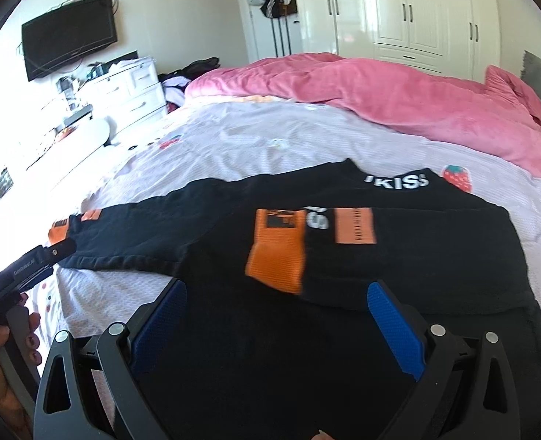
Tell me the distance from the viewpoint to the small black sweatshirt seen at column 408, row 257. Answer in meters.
0.19 m
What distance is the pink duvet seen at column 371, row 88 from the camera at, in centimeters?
42 cm
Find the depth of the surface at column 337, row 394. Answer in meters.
0.11 m
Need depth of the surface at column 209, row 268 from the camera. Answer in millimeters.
201 mm
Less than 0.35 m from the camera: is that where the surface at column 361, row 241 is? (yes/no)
yes
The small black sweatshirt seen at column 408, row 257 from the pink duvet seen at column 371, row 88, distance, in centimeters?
43 cm
